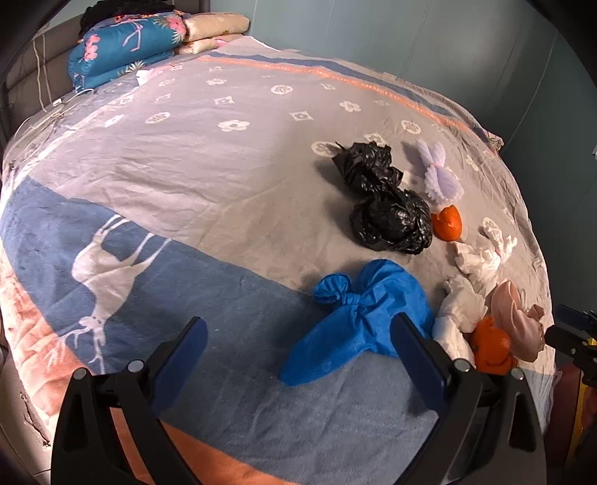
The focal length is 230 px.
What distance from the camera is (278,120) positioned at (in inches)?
12.81

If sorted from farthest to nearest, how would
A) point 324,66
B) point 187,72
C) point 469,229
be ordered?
point 324,66, point 187,72, point 469,229

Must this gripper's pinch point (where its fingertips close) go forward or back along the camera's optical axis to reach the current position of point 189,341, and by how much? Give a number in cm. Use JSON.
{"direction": "back", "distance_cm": 4.2}

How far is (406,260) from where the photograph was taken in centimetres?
20.4

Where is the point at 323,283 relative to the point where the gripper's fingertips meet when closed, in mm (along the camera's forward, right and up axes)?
(30, 18, 13)

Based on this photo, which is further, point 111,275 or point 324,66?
point 324,66

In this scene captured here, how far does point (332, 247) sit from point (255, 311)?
0.287ft

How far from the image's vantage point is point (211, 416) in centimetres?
10.4

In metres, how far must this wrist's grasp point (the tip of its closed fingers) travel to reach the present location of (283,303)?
0.032

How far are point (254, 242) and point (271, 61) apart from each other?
2.295 ft

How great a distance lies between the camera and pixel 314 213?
21.9 cm

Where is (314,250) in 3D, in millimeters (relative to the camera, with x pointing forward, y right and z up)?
(194, 13, 3)

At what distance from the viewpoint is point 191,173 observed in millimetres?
227

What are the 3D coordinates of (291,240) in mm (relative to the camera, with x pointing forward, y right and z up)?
(196, -6, 11)

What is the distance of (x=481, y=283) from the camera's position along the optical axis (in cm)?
19.2

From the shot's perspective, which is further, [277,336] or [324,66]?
[324,66]

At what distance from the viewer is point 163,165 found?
0.747ft

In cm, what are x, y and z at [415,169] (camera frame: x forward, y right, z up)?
(31.0, 18.3, 13.2)

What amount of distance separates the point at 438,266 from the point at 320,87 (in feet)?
1.563

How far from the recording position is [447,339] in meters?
0.129

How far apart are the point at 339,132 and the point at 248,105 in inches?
6.79

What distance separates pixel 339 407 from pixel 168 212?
0.213m

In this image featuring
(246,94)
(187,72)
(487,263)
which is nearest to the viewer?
(487,263)

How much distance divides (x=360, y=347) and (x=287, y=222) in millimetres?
126

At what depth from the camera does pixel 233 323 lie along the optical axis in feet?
0.474

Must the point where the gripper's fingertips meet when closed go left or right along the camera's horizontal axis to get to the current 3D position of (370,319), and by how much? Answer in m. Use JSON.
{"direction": "right", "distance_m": 0.045}

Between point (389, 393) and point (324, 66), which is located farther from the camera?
point (324, 66)
